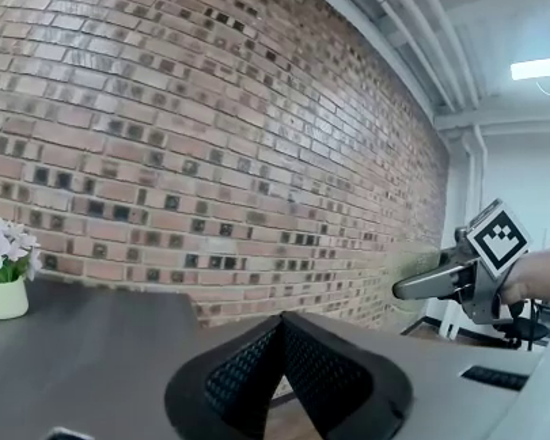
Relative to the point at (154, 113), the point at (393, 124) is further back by seventy-three centimetres.
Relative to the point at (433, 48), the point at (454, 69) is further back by nineteen centimetres.
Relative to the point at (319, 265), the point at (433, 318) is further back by one hundred eighteen centimetres.
